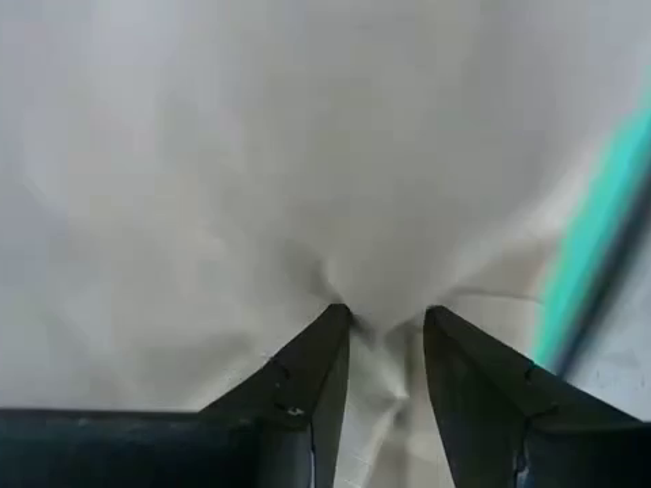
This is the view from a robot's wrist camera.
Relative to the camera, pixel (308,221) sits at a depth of 0.120 m.
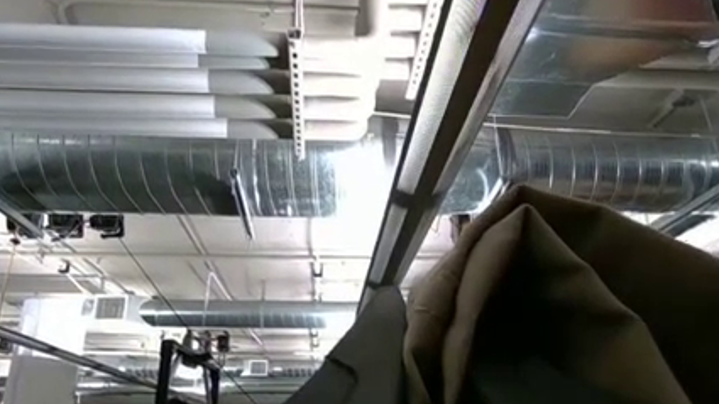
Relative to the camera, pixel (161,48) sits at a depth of 1.952 m.
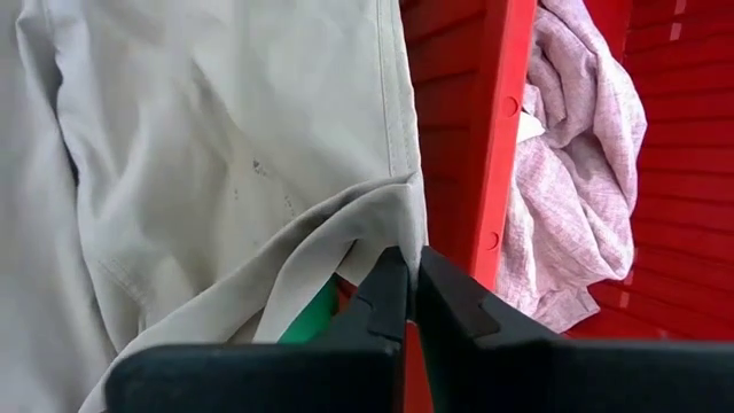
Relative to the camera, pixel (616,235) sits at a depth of 0.392 m.
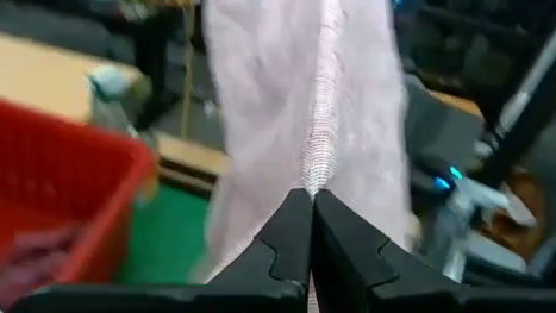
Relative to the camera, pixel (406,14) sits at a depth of 1.337 m.
